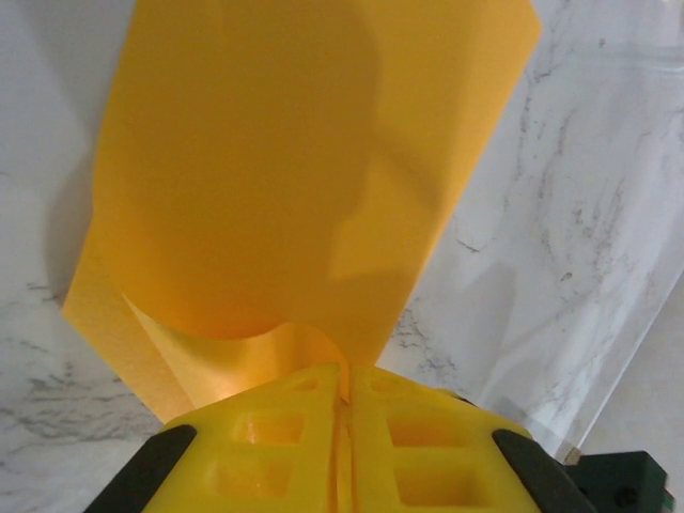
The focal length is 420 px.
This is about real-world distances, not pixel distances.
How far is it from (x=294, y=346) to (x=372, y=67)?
7.2 cm

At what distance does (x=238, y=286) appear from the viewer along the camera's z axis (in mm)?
93

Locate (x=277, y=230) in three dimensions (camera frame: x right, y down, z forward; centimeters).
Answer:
(-1.4, -0.5, 9.5)

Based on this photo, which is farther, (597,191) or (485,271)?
(597,191)

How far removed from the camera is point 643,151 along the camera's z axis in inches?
9.56

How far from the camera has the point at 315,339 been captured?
0.118m

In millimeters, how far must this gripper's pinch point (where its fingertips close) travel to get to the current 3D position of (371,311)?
37

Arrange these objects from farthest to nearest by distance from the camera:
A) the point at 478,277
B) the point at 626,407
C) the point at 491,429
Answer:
the point at 626,407, the point at 478,277, the point at 491,429

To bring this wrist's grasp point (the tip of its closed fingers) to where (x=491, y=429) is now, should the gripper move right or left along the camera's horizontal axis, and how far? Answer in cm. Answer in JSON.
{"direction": "right", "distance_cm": 2.2}

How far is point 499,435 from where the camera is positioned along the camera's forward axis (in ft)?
0.203

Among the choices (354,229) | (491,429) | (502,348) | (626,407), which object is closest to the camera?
(491,429)

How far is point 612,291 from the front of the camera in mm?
328

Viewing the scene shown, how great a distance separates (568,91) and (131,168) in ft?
0.513

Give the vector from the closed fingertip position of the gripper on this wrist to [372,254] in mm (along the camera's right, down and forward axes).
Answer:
(8, -30, 24)

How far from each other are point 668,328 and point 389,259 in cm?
63.3

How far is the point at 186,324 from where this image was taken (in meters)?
0.088

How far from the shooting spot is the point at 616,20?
159mm

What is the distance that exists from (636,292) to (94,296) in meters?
0.457

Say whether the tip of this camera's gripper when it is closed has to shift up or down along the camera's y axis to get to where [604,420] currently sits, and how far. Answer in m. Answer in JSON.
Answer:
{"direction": "down", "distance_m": 0.209}

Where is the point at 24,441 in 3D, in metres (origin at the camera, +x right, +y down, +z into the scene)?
(-0.059, 0.035, 0.077)

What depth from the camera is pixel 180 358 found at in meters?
0.089

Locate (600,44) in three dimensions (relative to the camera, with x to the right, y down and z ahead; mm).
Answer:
(99, -81, 158)

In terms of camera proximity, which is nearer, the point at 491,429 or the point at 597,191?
the point at 491,429

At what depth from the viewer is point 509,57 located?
12.4 centimetres

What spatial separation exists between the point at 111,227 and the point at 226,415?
0.122ft

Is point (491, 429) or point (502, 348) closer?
point (491, 429)

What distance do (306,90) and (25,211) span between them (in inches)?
2.12
